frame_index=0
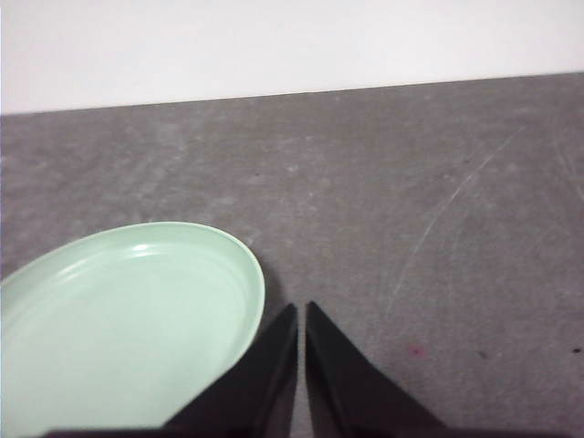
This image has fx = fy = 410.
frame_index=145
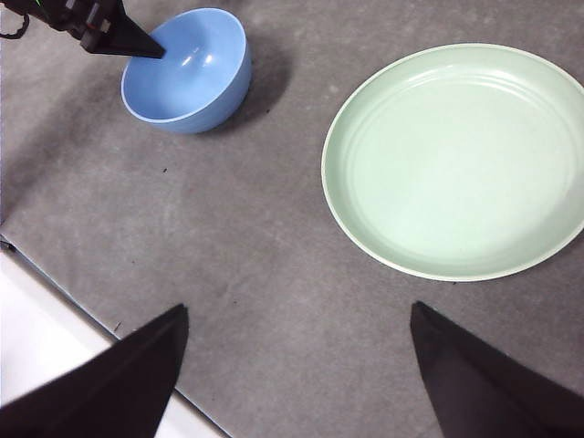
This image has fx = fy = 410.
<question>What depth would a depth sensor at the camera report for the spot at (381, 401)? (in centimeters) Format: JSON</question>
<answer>{"value_cm": 28.2}</answer>
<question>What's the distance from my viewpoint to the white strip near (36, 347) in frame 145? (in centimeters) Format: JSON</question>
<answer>{"value_cm": 38.9}</answer>
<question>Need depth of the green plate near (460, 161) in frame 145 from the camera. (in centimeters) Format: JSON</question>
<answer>{"value_cm": 32.8}</answer>
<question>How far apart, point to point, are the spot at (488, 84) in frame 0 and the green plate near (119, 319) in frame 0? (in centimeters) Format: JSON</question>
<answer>{"value_cm": 61.8}</answer>
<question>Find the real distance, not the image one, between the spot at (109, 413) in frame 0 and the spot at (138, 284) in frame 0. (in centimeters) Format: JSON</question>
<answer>{"value_cm": 10.9}</answer>
